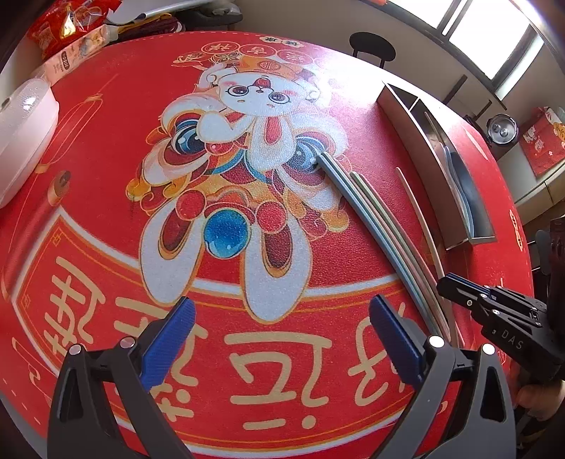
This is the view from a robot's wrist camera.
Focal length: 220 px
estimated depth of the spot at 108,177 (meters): 0.153
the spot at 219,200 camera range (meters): 0.167
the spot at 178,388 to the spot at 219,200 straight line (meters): 0.146
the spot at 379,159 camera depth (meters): 0.226
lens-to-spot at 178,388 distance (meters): 0.108
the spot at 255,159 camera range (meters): 0.189
